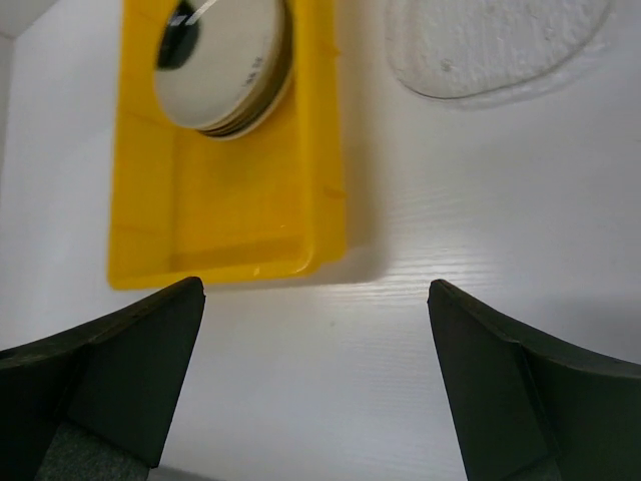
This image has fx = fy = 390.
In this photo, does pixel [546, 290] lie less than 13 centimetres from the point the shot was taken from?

No

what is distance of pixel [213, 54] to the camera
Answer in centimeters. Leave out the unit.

36.8

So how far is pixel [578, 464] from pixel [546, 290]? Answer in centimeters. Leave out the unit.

19.3

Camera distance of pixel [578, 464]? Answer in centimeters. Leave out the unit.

6.4

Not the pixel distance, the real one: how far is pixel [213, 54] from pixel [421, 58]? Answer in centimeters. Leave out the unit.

19.6

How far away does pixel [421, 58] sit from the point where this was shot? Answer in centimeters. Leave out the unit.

29.6

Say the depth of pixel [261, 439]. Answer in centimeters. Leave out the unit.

33.2

